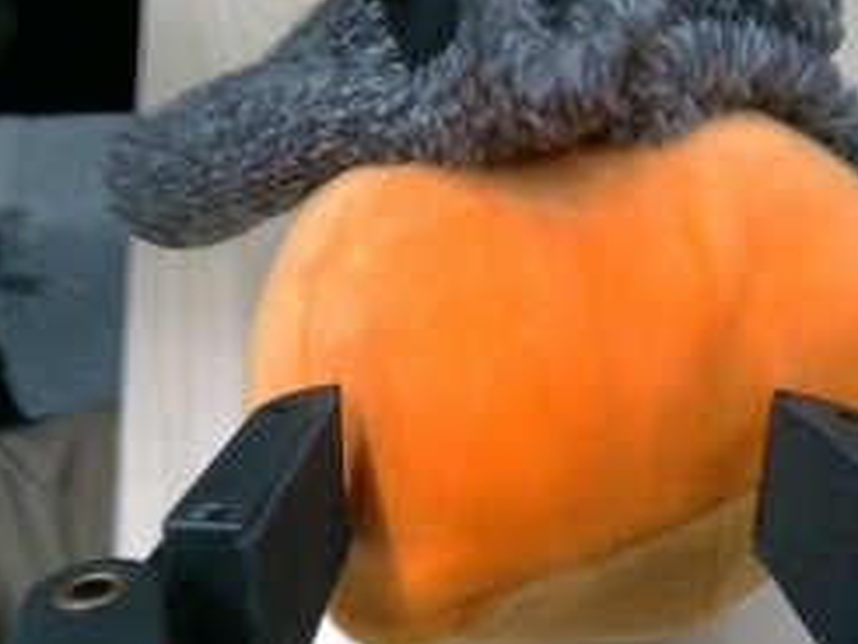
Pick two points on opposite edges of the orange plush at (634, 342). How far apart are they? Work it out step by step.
Real size ≈ 8.0 cm
Edges: (606, 147), (677, 628)
Size in pixels = √((677 − 606)² + (628 − 147)²) = 486 px
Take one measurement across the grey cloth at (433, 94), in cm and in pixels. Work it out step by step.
Real size ≈ 13.2 cm
Edges: (136, 128), (835, 49)
Size in pixels = √((835 − 136)² + (128 − 49)²) = 703 px
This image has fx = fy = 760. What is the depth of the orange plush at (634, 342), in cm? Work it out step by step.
Distance from the camera = focal length × real size / size in pixels = 760 × 8.0 / 486 = 12.5 cm
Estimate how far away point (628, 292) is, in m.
0.117
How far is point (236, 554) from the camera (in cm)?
6.6
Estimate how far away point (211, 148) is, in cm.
14.0
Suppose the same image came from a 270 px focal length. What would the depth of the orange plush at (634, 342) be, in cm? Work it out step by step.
Distance from the camera = focal length × real size / size in pixels = 270 × 8.0 / 486 = 4.4 cm
